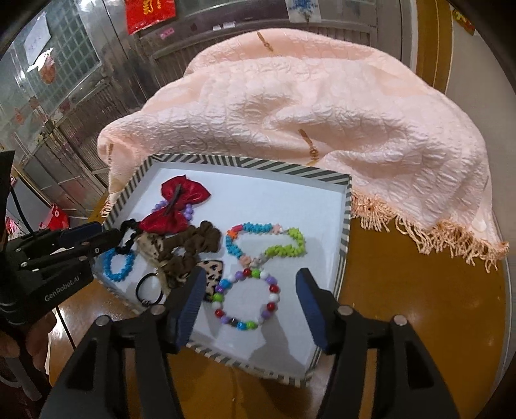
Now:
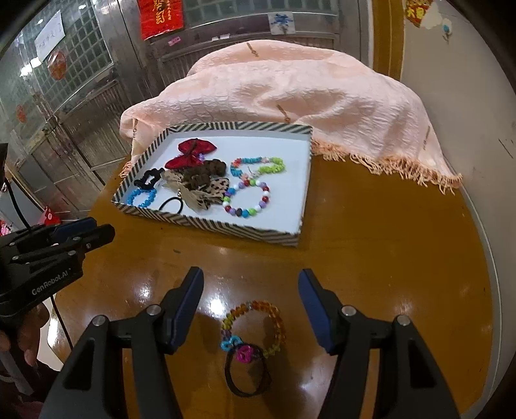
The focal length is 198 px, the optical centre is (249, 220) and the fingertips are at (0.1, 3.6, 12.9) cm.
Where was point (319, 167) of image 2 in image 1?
[353, 242]
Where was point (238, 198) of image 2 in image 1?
[234, 297]
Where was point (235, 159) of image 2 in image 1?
[233, 225]
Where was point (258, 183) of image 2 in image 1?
[263, 275]
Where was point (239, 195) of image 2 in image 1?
[235, 292]
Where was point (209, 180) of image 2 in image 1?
[194, 261]
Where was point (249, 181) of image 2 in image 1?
[250, 271]
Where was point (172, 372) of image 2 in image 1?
out of view
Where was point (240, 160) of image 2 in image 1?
[240, 228]
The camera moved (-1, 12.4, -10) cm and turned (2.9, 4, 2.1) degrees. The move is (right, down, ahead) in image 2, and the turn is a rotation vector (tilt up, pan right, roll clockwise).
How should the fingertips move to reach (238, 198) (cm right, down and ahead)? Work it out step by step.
Same point in image 1: (234, 297)
Lens distortion: small
Corrected for the turn = (234, 297) rotated by (-2.9, -4, -2.1) degrees = (223, 310)
Disparity in y = 310 - 198 = 112 px
Pixels from centre = 310 - 220 = 90 px
Depth = (focal length * move down - pixels from centre * move ahead) / disparity = (198 * 12.4 - 90 * (-10)) / 112 = (2455.2 - (-900)) / 112 = 3355.2 / 112 = 30.0 cm
Right of the camera = (x - centre x) * depth / focal length = (238 - 249) * 30.0 / 198 = -1.7 cm
Down from the camera = (y - centre y) * depth / focal length = (198 - 220) * 30.0 / 198 = -3.3 cm
Offset = (right, down, depth) - fingertips = (-1.7, -3.3, 30.0) - (0.1, 3.6, 12.9) = (-1.8, -6.9, 17.1) cm
Would the fingertips close on that exact spot? no
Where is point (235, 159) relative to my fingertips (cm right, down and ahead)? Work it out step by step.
Same point in image 1: (233, 225)
Lens distortion: small
Corrected for the turn = (233, 225) rotated by (-2.9, -4, -2.1) degrees = (219, 236)
Disparity in y = 236 - 159 = 77 px
Pixels from centre = 236 - 220 = 16 px
Depth = (focal length * move down - pixels from centre * move ahead) / disparity = (198 * 12.4 - 16 * (-10)) / 77 = (2455.2 - (-160)) / 77 = 2615.2 / 77 = 34.0 cm
Right of the camera ~ -2.6 cm
Down from the camera ~ -10.9 cm
Offset = (right, down, depth) - fingertips = (-2.6, -10.9, 34.0) - (0.1, 3.6, 12.9) = (-2.7, -14.5, 21.1) cm
Would the fingertips close on that exact spot? no
